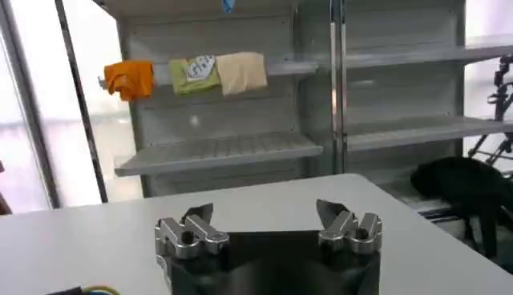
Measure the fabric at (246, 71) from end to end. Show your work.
Real size ≈ 18.4 cm
Opposite edges: (220, 76), (264, 68)
Size in pixels = √((264 - 220)² + (76 - 68)²) = 45 px
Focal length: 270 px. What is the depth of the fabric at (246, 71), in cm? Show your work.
Depth = focal length × real size / size in pixels = 270 × 18.4 / 45 = 110.4 cm
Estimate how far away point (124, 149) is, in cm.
168.5
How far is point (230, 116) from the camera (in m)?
1.492
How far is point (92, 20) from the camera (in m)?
1.512
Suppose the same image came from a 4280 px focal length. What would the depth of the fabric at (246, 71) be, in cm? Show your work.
Depth = focal length × real size / size in pixels = 4280 × 18.4 / 45 = 1750.0 cm
